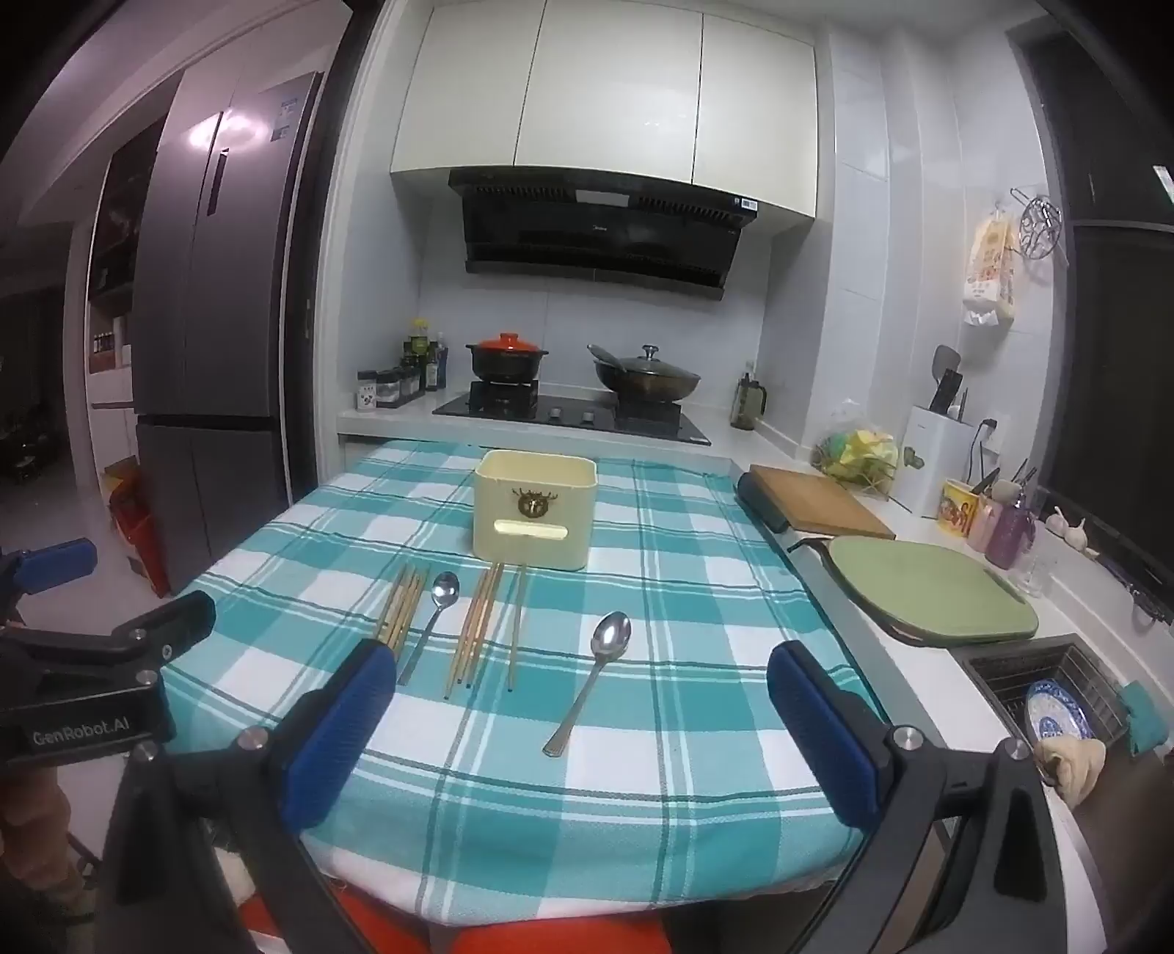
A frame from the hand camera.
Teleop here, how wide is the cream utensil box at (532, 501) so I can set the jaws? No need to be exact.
0.16 metres

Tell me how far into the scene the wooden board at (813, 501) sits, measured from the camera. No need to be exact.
0.76 metres

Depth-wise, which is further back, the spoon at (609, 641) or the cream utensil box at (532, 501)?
the cream utensil box

